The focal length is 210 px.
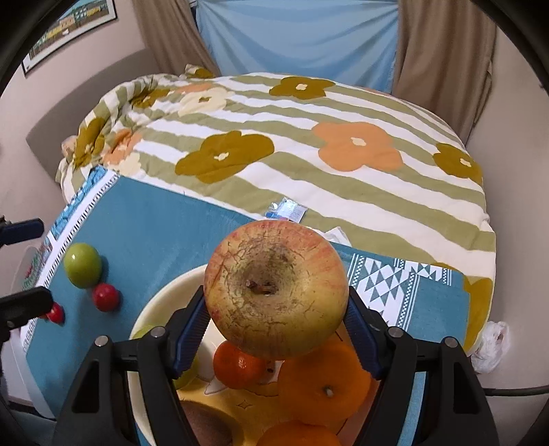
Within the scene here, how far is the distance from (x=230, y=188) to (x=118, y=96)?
89.6cm

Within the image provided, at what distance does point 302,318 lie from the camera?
3.08 inches

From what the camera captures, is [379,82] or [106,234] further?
[379,82]

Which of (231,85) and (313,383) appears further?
(231,85)

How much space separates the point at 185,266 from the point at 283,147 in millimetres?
466

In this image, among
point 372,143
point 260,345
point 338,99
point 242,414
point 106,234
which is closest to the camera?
point 260,345

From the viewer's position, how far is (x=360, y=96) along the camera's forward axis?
0.682 metres

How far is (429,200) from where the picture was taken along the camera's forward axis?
1.378ft

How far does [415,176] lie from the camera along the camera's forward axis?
0.469m

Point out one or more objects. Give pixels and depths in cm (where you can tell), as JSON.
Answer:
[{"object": "striped floral duvet", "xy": [309, 137], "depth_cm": 56.8}, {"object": "large yellow-red apple", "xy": [275, 288], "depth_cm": 8.5}, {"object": "smaller mandarin", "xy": [237, 369], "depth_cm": 11.3}, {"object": "bowl", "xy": [161, 298], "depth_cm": 14.4}, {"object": "brown kiwi", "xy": [206, 424]}]

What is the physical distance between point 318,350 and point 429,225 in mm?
440

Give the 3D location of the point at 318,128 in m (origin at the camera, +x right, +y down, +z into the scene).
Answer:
(0.137, -0.330, 0.588)

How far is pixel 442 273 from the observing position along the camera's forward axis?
0.166 m

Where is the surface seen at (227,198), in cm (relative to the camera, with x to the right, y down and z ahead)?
(-10.6, -8.3, 46.3)

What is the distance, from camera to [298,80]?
0.799 metres

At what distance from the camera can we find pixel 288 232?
0.093 m

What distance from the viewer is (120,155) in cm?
69.1

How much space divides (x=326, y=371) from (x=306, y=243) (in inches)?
2.88
